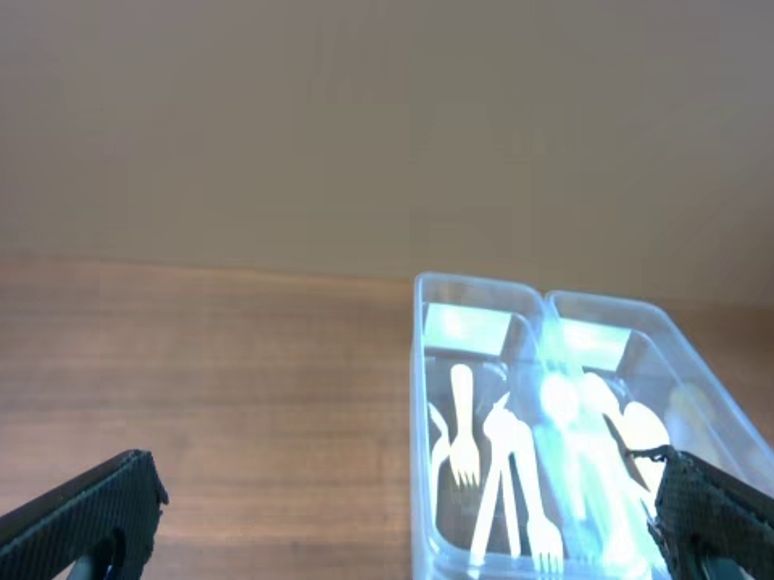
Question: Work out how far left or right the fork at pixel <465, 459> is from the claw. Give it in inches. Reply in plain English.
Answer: Centering the tool tip on the fork at pixel <465, 459> calls for a sideways translation of 1.9 in right.

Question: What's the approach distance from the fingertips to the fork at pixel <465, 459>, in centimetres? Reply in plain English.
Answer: Looking down the gripper's axis, the fingertips are behind the fork at pixel <465, 459> by 27.5 cm.

